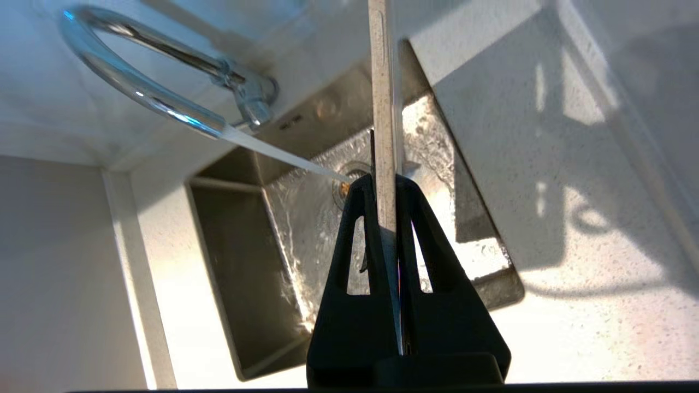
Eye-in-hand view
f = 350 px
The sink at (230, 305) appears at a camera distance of 0.694 m.
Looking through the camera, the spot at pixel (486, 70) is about 0.455 m away.
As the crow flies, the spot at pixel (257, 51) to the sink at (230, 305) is 0.473 m.
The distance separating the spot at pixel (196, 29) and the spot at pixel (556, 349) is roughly 0.610 m.
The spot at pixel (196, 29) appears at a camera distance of 0.495 m.
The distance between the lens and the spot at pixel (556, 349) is 0.393 m.
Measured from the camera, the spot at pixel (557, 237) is 0.402 m away.
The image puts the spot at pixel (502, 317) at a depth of 0.422 m.
